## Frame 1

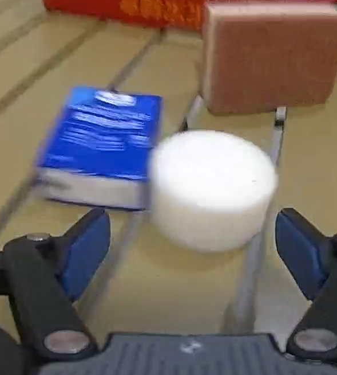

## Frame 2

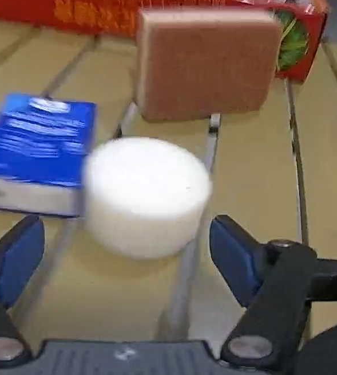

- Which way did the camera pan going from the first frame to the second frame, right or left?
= right
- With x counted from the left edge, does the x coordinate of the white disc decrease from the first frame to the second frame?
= yes
